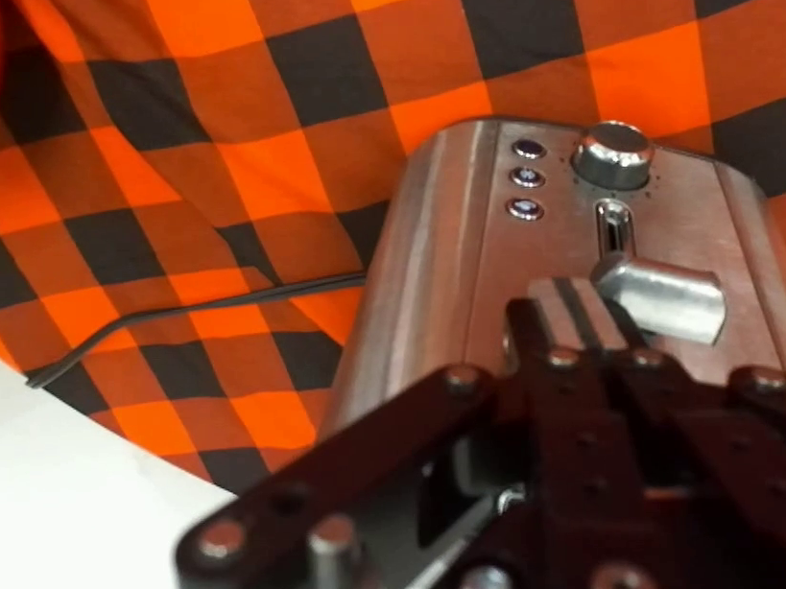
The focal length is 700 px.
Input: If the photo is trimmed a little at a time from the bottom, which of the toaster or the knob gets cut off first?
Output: The toaster
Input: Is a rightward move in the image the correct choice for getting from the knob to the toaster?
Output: No
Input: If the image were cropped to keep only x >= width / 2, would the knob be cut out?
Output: No
